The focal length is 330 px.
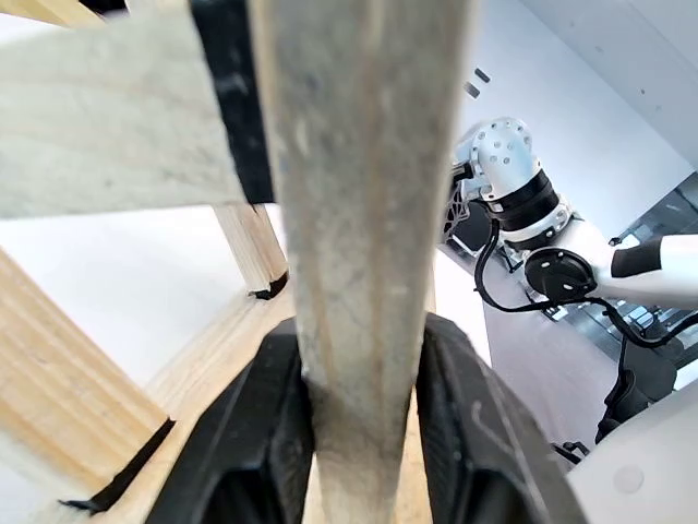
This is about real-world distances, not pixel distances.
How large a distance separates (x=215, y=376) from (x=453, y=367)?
0.477 ft

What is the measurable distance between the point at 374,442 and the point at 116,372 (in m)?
0.113

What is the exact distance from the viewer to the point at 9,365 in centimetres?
9.5

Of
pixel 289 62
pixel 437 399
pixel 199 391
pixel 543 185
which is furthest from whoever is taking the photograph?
pixel 543 185

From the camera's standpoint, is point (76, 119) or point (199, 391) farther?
point (199, 391)

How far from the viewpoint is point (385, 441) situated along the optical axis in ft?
0.239

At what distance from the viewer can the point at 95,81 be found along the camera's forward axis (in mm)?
43

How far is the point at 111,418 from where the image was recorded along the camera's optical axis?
0.121 metres

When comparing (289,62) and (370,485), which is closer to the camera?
(289,62)

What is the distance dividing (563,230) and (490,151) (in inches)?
4.38

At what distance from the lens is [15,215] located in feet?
0.178

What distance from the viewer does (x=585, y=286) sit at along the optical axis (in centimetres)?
32.3

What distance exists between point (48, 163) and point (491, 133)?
330 mm

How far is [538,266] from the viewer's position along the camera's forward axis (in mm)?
340

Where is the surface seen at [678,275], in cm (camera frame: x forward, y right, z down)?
(27.9, 27.2, -1.0)

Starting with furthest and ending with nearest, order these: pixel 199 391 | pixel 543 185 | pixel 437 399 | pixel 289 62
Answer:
pixel 543 185
pixel 199 391
pixel 437 399
pixel 289 62

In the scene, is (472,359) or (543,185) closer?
(472,359)

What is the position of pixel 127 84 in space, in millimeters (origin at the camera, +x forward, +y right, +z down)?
(43, -30, -27)

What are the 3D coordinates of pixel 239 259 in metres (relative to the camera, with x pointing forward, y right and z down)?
(0.218, -0.080, -0.018)

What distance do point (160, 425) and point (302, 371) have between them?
0.365 feet

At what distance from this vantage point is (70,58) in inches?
1.64

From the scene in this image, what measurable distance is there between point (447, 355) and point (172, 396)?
14.9 centimetres

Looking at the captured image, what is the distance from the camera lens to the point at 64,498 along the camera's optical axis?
0.384 ft
